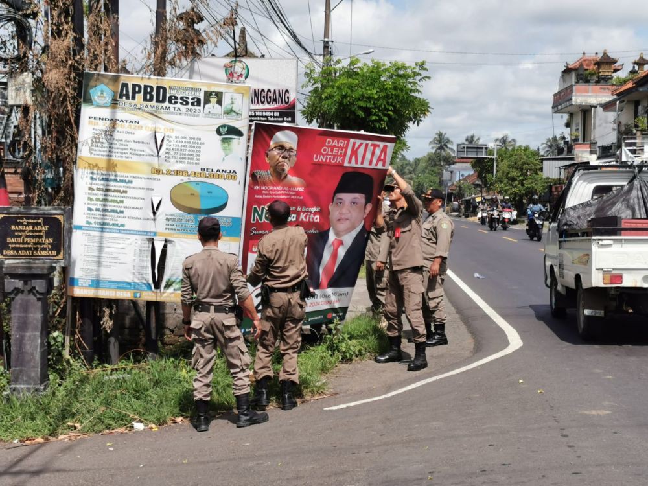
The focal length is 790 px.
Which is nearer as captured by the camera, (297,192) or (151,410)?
(151,410)

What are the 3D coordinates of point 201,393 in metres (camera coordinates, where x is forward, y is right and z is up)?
(6.03, -0.94, -1.15)

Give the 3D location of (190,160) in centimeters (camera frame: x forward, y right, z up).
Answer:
(725, -123, 76)

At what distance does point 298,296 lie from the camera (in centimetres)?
668

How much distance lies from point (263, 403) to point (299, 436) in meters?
0.91

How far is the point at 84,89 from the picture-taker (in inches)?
276

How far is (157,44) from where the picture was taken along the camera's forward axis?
7.64m

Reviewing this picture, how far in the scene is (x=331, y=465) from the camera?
16.2ft

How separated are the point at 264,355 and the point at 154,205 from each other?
69.9 inches

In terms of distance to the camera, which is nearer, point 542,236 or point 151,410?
point 151,410

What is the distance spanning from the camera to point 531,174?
61344 millimetres

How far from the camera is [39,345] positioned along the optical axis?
6.55 meters

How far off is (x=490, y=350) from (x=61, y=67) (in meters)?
5.30

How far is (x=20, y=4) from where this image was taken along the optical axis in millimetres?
8258

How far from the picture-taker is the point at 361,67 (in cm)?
2030

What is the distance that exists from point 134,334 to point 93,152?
7.39 ft

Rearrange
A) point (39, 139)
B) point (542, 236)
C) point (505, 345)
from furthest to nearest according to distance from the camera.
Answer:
point (542, 236) > point (505, 345) > point (39, 139)

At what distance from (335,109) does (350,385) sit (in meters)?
13.4

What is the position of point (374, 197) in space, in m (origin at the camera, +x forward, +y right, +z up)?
(8.58, 0.56, 0.49)

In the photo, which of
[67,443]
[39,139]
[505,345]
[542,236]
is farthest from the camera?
[542,236]

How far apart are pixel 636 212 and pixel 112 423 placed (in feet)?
22.0

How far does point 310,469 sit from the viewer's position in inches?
192

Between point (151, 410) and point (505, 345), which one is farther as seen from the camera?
point (505, 345)
